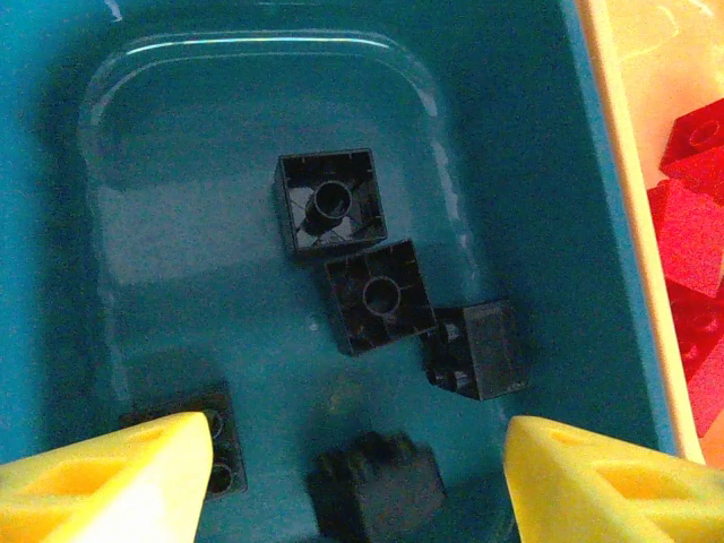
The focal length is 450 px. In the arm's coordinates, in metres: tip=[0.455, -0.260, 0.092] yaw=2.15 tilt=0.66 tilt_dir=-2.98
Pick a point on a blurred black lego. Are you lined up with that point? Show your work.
Blurred black lego: pixel (373, 489)
Spot straight below the gripper: (299, 397)
Gap right in the picture ≈ 0.015 m
Gap up in the picture ≈ -0.022 m
Picture right, in the arm's axes = (cos(yaw), sin(yaw)) = (cos(2.15), sin(2.15)) = (-0.547, 0.837)
Picture up, in the arm's axes = (-sin(yaw), cos(yaw)) = (-0.837, -0.547)
Move = gap right × picture right + gap up × picture up = 0.015 × (-0.547, 0.837) + (-0.022) × (-0.837, -0.547) = (0.010, 0.025) m
New position = tip + move = (0.455, -0.260) + (0.010, 0.025) = (0.465, -0.235) m
Distance to move = √(0.010² + 0.025²) = 0.027 m
Lined up (within 0.02 m)? 0.027 ≥ 0.02, so no
